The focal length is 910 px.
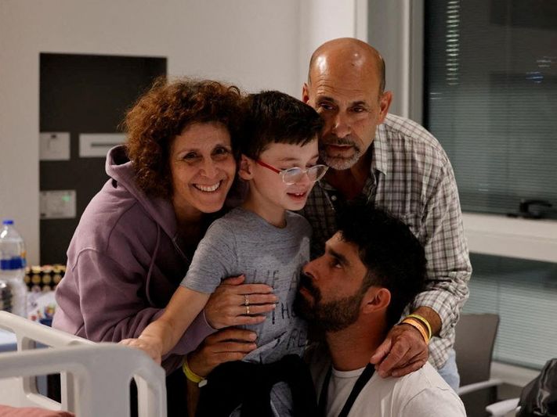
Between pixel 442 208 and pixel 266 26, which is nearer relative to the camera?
pixel 442 208

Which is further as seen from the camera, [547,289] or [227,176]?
[547,289]

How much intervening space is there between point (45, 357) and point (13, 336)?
6.56 ft

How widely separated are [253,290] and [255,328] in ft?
0.35

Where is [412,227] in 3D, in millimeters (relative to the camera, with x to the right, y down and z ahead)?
(348, 49, 2368)

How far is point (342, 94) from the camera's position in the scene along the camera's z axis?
6.91 ft

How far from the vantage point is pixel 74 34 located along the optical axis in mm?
3933

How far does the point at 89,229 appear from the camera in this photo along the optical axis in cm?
195

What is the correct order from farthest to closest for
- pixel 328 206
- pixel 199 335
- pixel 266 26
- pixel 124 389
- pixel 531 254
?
pixel 266 26 → pixel 531 254 → pixel 328 206 → pixel 199 335 → pixel 124 389

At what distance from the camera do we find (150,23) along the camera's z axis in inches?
162

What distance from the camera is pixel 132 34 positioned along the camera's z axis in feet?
13.4

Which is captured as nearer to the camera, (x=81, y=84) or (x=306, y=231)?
(x=306, y=231)

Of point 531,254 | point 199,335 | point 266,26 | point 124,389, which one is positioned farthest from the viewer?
point 266,26

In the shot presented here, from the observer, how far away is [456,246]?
2.36m

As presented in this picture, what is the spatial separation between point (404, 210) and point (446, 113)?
1.91m

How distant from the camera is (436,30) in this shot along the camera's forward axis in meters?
4.16

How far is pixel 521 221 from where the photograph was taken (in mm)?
3816

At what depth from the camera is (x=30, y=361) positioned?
4.01 ft

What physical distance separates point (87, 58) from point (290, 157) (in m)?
2.47

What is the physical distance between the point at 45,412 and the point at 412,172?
1.25 m

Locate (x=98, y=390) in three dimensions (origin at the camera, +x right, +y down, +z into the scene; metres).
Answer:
(-0.25, 0.26, 1.28)

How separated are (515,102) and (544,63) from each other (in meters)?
0.21

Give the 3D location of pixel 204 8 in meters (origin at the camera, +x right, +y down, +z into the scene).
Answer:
(-0.34, -0.93, 4.23)
